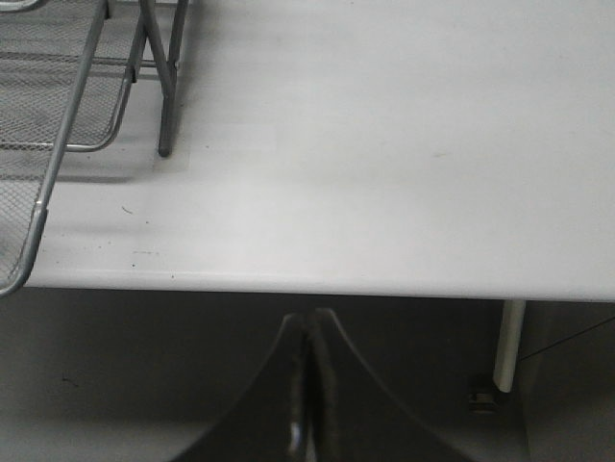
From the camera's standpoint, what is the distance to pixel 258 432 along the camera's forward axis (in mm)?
67

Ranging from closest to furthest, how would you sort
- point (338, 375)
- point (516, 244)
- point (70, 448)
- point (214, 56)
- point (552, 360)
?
point (338, 375) < point (516, 244) < point (214, 56) < point (552, 360) < point (70, 448)

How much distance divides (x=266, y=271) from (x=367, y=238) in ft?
0.282

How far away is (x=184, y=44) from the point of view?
0.470m

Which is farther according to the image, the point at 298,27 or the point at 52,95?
the point at 298,27

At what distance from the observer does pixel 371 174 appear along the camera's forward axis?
0.410 meters

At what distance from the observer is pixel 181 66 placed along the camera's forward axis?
457 mm

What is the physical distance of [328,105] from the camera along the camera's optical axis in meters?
0.442

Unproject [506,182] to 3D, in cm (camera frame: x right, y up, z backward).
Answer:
(17.4, 3.2, -40.9)

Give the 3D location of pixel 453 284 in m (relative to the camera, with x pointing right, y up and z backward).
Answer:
(0.115, -0.050, -0.368)

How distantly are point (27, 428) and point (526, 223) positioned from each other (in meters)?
0.952

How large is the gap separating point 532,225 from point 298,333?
0.348 m

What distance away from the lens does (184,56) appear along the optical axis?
463 millimetres

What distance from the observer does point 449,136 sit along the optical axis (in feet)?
1.409

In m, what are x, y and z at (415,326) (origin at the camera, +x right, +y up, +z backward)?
(0.216, -0.207, -0.922)

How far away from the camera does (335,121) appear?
1.425 ft

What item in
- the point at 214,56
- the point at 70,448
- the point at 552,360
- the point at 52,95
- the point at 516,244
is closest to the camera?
the point at 516,244

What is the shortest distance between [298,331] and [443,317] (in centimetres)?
88.4

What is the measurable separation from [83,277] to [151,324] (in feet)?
1.940

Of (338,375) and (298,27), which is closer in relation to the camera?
(338,375)

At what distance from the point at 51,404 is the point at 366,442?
1.030m

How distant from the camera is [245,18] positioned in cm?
48.8

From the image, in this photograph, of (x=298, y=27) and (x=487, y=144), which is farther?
(x=298, y=27)
